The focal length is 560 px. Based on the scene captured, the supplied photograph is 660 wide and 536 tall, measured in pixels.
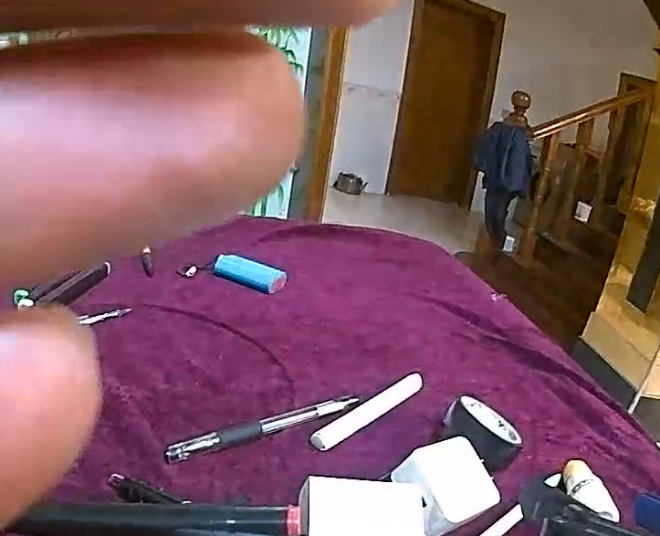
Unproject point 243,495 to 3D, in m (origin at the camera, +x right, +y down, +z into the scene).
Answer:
(-0.044, 0.119, 0.275)

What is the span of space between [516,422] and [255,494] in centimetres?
23.6

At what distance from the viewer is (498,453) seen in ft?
1.104

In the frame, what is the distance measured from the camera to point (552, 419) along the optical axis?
17.22 inches

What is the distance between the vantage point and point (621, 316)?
2.149m

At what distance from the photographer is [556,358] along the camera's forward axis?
0.533 meters

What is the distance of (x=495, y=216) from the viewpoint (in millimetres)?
3454

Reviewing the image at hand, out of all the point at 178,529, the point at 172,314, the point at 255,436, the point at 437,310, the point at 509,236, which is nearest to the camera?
the point at 178,529

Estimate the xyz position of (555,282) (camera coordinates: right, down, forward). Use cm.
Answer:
(132.2, 1.5, 311.3)

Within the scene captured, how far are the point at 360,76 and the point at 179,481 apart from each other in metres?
4.881

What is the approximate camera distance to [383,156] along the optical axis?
16.724 feet

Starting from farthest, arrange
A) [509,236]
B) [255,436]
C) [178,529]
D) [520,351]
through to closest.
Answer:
1. [509,236]
2. [520,351]
3. [255,436]
4. [178,529]

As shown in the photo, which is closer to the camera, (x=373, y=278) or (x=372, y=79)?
(x=373, y=278)

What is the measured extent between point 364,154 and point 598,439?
15.551 ft

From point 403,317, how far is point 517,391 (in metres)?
0.143

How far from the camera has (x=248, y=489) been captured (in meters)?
0.281

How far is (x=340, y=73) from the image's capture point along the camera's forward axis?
135.4 centimetres

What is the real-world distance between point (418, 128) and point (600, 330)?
3259mm

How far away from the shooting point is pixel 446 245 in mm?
4039

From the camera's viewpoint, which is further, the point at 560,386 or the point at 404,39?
the point at 404,39

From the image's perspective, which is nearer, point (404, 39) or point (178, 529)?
point (178, 529)

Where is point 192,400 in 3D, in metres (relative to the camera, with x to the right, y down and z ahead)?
(-0.089, 0.085, 0.348)

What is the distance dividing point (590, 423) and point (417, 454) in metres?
0.245
